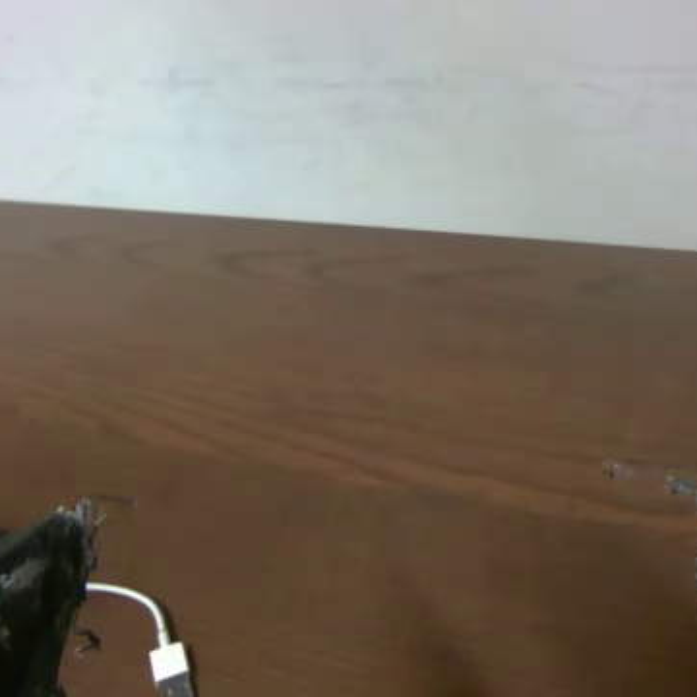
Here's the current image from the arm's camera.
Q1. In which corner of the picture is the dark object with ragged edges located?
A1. The lower left corner

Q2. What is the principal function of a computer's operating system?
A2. An operating system manages the computer's hardware and provides services to its programs.

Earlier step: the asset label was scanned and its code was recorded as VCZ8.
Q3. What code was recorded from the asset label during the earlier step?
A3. VCZ8

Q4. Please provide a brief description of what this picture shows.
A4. The picture shows a brown wood-grain surface against a pale background, with a white cable and connector beside a ragged black object at the lower left.

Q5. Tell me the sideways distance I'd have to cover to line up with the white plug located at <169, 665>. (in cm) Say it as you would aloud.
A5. left by nine centimetres

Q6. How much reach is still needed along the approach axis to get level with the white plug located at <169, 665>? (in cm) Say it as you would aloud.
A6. eleven centimetres

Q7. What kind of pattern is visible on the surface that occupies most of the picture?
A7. The surface displays a wood-grain pattern.

